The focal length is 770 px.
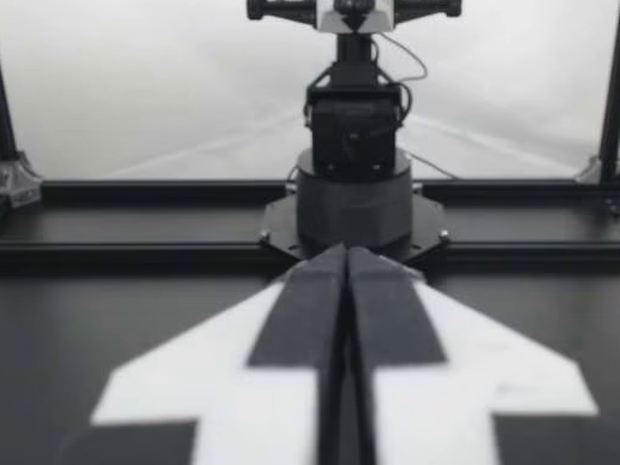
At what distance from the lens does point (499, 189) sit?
2.951 feet

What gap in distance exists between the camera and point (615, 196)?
0.895m

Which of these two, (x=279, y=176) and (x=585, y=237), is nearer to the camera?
(x=585, y=237)

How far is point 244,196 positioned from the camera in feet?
3.020

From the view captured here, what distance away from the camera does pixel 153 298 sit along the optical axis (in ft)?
2.385

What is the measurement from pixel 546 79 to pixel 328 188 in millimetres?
352

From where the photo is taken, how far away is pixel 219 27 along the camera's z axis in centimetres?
96.7

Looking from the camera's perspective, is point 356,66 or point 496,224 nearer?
point 356,66

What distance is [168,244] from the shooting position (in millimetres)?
795

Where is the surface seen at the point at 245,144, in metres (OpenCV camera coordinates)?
(-0.087, -0.119, 1.048)

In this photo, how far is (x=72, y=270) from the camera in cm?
77.9

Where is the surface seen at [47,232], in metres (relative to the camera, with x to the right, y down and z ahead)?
(-0.288, 0.000, 0.861)

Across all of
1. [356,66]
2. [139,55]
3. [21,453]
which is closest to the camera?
[21,453]

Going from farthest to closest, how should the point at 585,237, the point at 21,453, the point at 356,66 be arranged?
the point at 585,237, the point at 356,66, the point at 21,453

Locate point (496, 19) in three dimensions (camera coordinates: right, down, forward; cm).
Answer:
(22.2, -25.4, 90.0)

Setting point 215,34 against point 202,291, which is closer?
point 202,291

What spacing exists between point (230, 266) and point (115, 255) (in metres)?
0.117

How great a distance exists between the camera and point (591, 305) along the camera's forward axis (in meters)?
0.688

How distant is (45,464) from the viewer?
53.7 cm

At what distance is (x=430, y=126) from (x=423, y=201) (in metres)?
0.195

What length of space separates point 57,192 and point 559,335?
60.8cm

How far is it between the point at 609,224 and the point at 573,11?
248mm

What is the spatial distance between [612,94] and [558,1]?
12.4 centimetres
